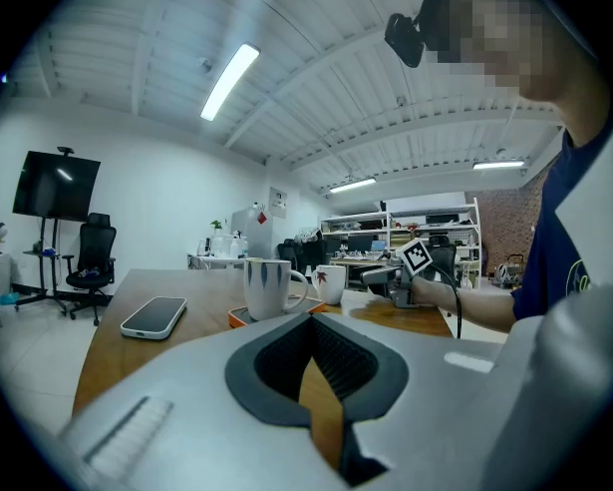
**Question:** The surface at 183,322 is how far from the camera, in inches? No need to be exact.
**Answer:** About 8 in

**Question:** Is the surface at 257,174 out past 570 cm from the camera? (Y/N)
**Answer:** N

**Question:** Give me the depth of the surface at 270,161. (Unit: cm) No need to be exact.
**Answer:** About 300 cm

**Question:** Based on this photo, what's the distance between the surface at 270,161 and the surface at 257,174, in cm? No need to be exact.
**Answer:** About 44 cm

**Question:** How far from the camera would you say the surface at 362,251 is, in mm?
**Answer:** About 3211 mm

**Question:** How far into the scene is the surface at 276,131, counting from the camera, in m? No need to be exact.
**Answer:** About 2.28 m

